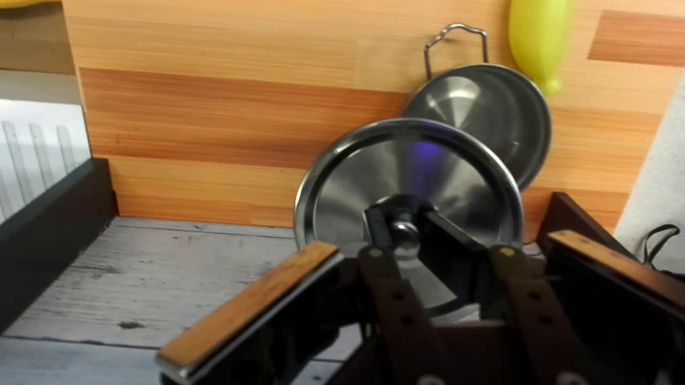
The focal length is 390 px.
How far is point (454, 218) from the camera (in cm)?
18.6
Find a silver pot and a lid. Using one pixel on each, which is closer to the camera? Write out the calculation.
Silver pot: pixel (481, 98), depth ≈ 24.7 cm
Lid: pixel (405, 155), depth ≈ 18.3 cm
Comparison: 18.3 < 24.7
Closer: lid
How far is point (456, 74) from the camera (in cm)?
23.9
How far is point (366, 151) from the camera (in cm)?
18.4
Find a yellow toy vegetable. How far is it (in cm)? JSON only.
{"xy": [538, 16], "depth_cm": 22.4}
